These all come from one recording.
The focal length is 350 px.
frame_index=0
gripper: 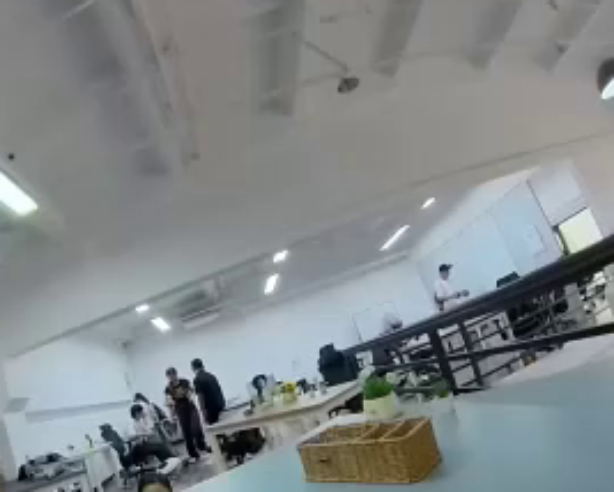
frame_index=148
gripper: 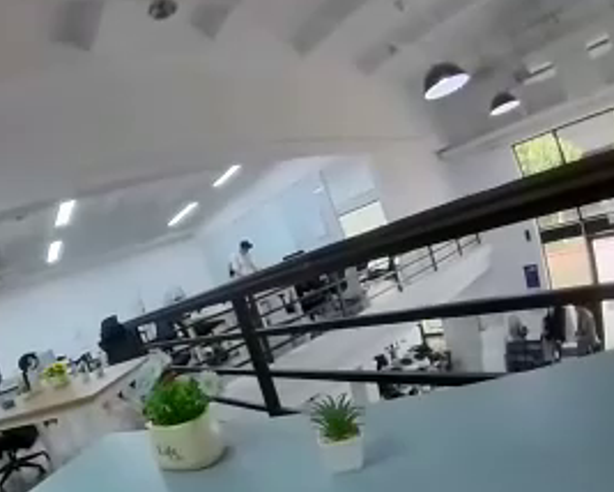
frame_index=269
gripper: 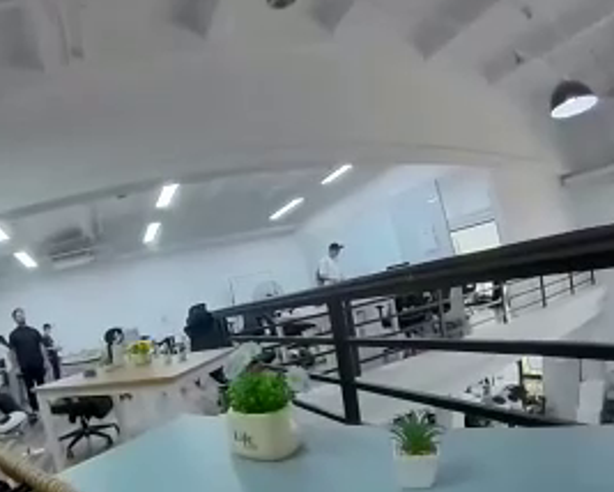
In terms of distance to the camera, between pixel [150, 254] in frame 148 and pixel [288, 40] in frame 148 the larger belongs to pixel [150, 254] in frame 148.
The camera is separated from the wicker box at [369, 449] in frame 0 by 0.65 metres.
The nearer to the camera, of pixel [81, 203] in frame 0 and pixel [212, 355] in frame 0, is pixel [81, 203] in frame 0.
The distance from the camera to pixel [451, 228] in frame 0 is 6.53 metres.
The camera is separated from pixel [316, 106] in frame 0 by 4.16 metres.
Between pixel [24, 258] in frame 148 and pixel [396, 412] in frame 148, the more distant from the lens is pixel [24, 258] in frame 148.
